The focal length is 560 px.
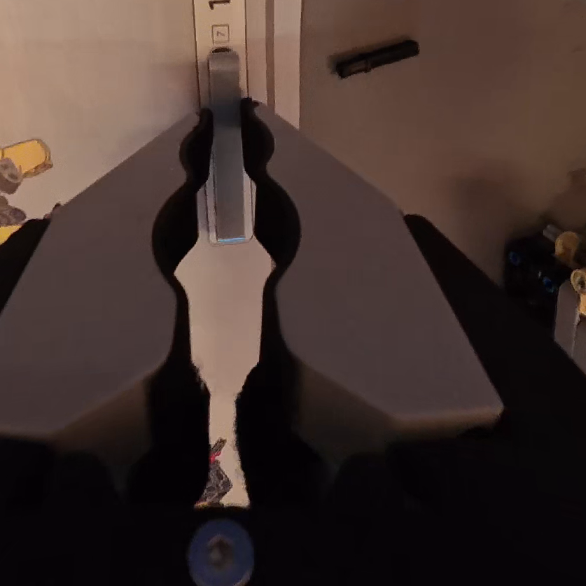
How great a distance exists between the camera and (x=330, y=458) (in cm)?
8.2

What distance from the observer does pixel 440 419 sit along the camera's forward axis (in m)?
0.072

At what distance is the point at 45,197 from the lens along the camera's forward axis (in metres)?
0.147

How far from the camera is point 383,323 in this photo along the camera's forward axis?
81mm

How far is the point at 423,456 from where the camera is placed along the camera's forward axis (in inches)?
2.73

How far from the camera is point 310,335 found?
0.259 ft

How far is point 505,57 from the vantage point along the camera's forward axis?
0.538 ft

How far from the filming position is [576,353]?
18.6 centimetres

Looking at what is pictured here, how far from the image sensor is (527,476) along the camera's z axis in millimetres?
69
